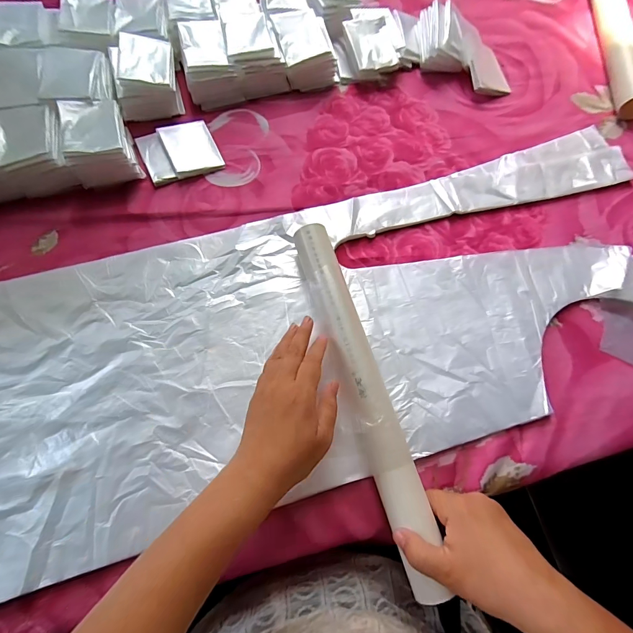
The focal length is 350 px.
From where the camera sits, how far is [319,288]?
0.367 metres

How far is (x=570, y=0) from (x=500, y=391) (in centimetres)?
67.9

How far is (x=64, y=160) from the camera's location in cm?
39.5

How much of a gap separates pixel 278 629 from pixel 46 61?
2.219 ft

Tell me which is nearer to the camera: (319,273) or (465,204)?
(319,273)

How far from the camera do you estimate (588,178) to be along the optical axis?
0.445 meters

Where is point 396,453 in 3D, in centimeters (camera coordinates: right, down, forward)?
(7.1, 12.2, 30.7)

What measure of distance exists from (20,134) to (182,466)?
41.5cm

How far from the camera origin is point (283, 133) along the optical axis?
0.474 meters

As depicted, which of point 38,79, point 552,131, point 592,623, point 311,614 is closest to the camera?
point 592,623

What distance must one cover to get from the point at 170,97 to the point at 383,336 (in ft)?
1.365

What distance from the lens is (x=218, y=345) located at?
373mm

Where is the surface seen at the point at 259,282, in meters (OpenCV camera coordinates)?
(-0.065, -0.039, 0.398)

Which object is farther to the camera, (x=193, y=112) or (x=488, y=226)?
(x=193, y=112)

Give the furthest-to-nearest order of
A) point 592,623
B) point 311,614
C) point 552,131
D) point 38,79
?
point 552,131 → point 38,79 → point 311,614 → point 592,623

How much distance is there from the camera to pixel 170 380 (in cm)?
35.7

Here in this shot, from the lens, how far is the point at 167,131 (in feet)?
1.493

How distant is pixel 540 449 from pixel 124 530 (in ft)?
1.328

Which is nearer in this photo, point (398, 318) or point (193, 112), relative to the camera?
point (398, 318)

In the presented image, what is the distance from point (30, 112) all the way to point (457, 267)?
531 millimetres

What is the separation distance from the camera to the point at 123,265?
0.400 metres

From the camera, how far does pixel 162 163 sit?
44.2cm

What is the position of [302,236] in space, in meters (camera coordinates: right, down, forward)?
(-0.015, -0.089, 0.384)
